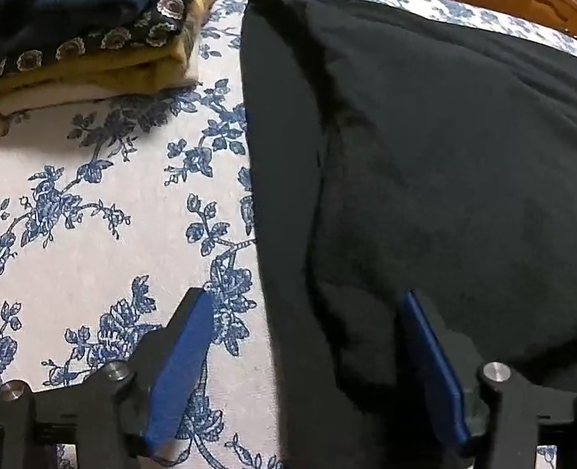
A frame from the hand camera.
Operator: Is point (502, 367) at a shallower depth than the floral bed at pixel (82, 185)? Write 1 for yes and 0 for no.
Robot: 1
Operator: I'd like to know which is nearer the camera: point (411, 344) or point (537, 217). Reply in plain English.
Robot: Point (411, 344), I think.
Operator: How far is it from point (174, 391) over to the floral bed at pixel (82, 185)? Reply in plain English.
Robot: They're about 104 mm apart.
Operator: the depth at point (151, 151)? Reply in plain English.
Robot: Its depth is about 160 mm.
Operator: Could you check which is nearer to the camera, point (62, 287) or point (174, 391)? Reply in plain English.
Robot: point (174, 391)
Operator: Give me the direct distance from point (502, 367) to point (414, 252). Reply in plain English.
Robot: The distance is about 62 mm.
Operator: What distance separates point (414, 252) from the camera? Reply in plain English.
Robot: That's 131 mm.
